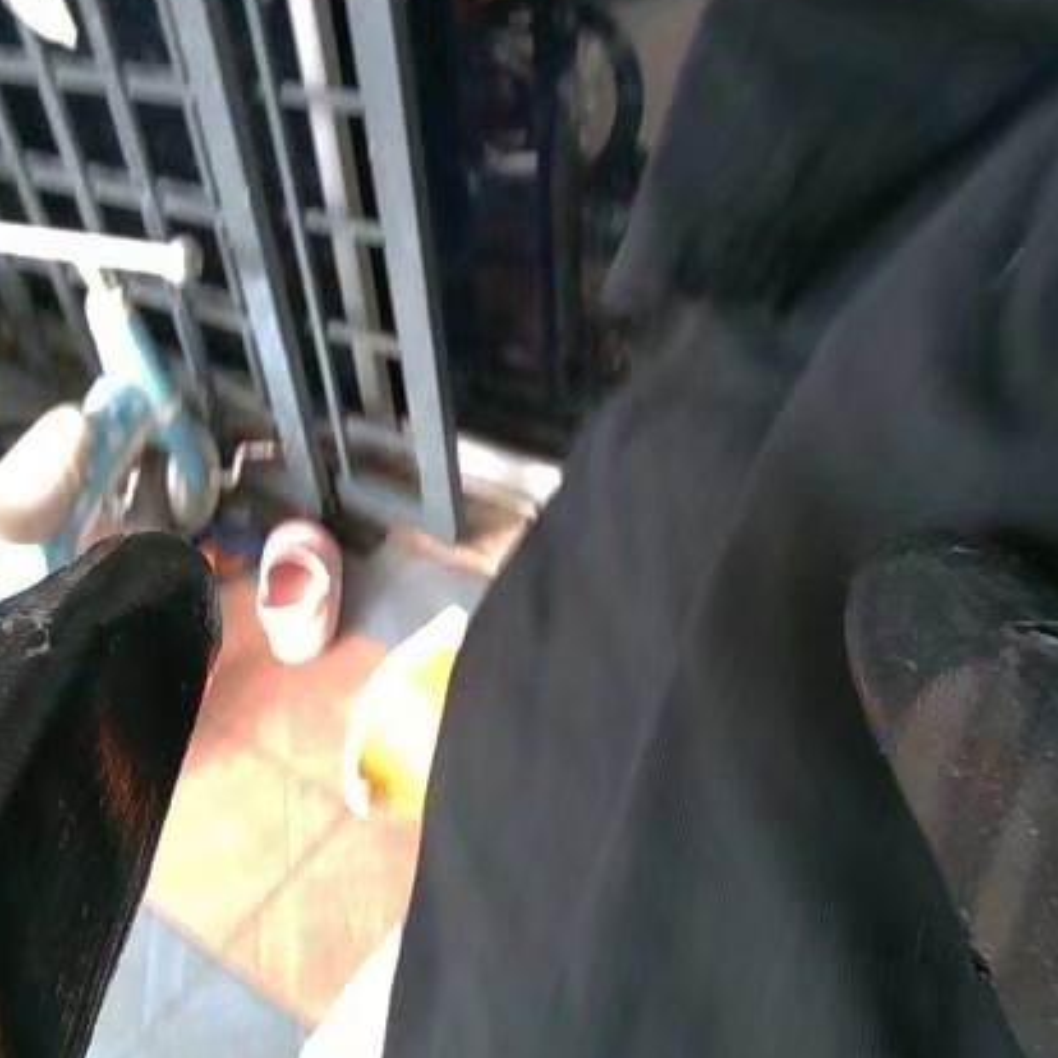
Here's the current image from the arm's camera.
[request] Longest side of the small pink shoe near (300, 573) — how long? Answer in a sentence.
[reply] It measures roughly 6.3 inches.
